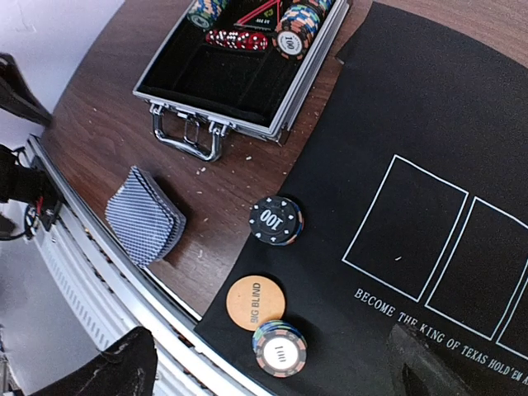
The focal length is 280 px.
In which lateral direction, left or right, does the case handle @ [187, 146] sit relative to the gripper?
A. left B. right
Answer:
A
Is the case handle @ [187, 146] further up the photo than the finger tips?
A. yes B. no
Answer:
A
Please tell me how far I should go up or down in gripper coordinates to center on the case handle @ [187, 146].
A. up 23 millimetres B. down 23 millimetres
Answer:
A
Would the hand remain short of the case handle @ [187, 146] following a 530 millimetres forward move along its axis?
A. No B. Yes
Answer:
A
